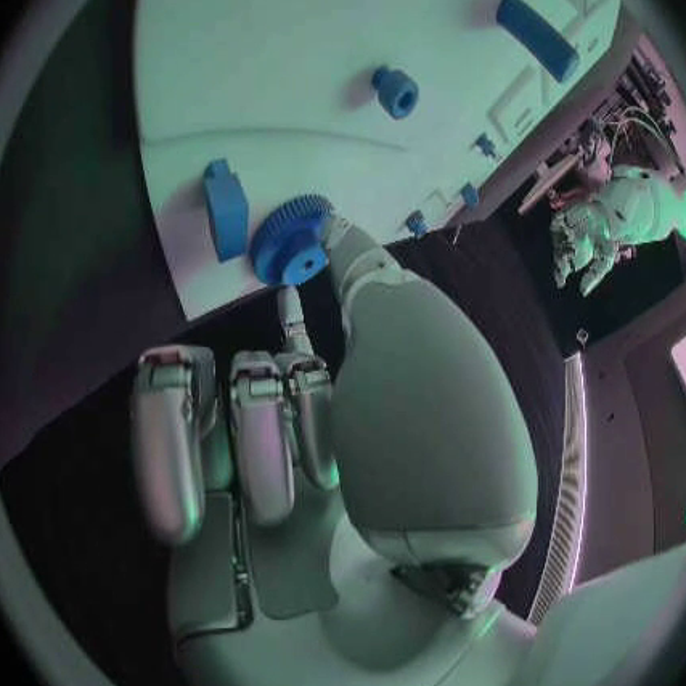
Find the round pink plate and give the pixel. No round pink plate visible
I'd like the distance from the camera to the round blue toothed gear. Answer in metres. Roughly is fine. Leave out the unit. 0.12
